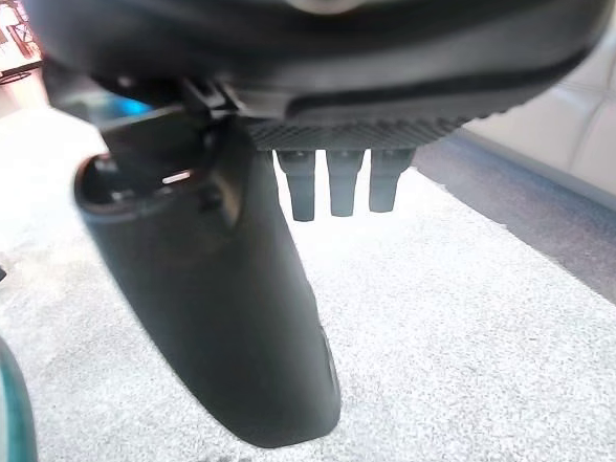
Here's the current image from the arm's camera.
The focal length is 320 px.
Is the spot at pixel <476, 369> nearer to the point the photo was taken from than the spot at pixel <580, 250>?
yes
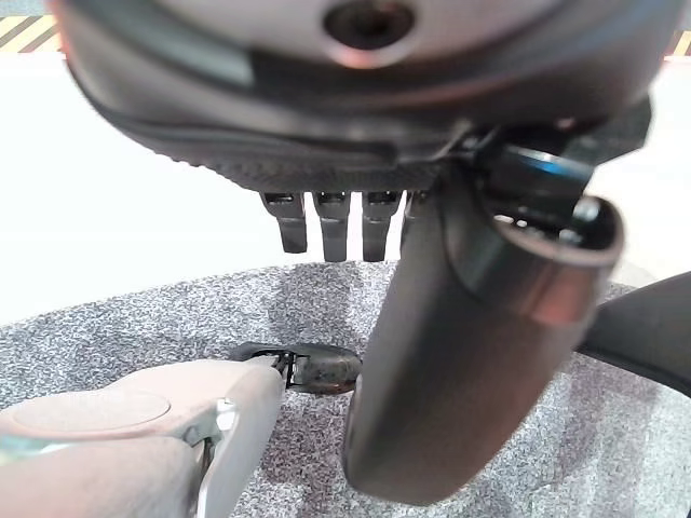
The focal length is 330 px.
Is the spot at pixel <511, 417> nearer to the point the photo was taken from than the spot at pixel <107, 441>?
yes
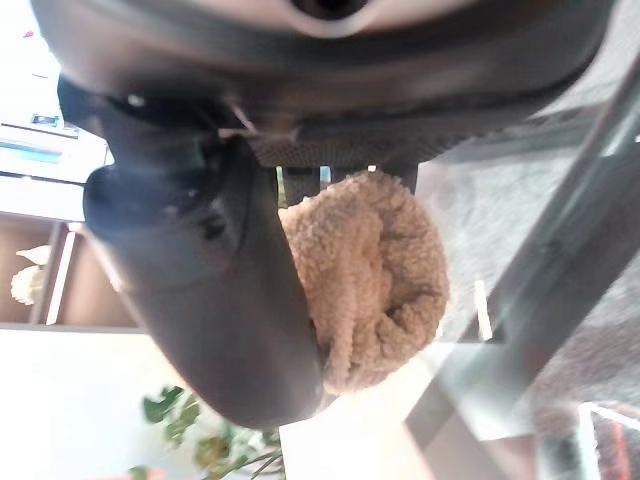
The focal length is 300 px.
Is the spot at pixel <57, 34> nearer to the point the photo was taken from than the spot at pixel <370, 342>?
yes
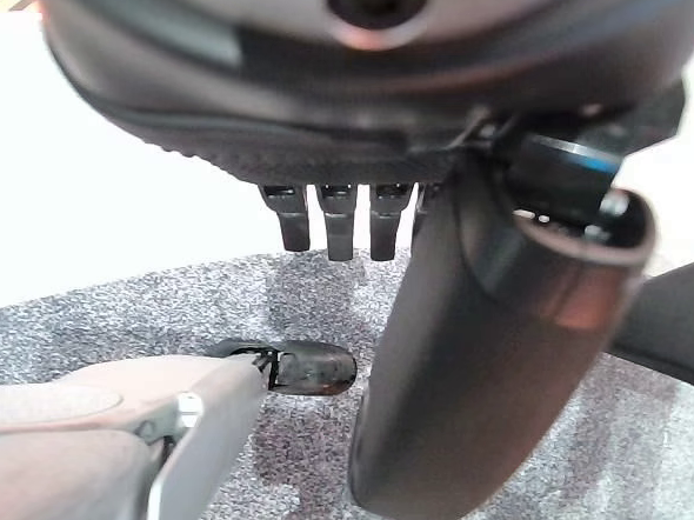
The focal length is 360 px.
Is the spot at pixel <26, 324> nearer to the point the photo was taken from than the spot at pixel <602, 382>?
yes
